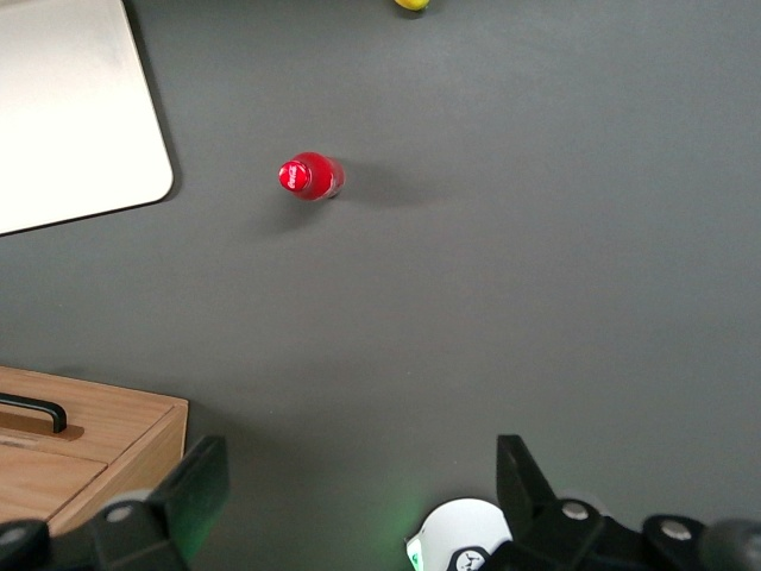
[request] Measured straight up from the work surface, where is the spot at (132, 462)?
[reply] 13.6 cm.
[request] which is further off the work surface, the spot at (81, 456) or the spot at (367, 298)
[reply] The spot at (81, 456).
